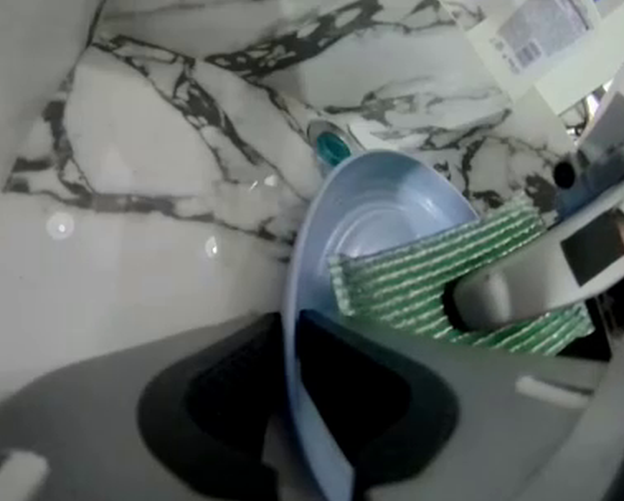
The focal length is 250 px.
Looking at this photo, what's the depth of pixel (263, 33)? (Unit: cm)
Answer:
roughly 12.1 cm
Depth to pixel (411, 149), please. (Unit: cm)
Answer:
roughly 28.0 cm
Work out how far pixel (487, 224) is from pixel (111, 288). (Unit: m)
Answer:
roughly 0.172 m
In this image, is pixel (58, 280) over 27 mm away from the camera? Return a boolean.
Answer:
true
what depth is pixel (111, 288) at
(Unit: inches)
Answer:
roughly 3.1 in
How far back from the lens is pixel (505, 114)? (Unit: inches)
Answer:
roughly 9.0 in
